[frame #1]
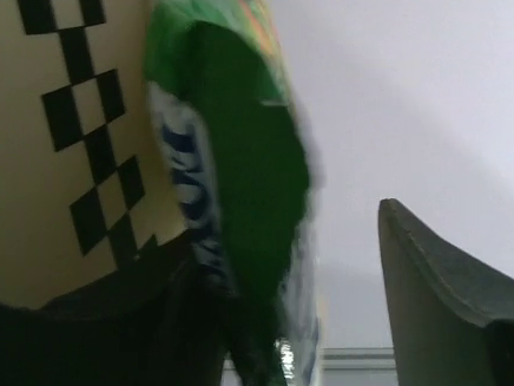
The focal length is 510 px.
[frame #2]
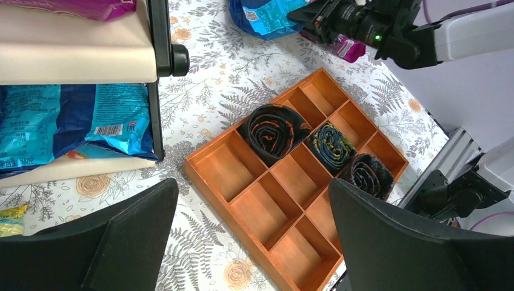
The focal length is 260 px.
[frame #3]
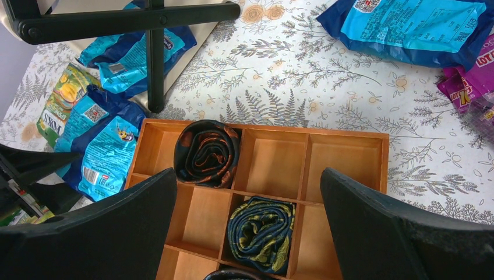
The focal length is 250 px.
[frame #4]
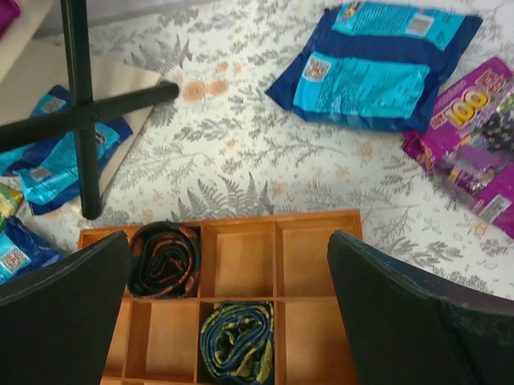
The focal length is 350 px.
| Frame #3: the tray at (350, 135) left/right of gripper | right |
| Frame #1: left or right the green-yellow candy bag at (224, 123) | left |
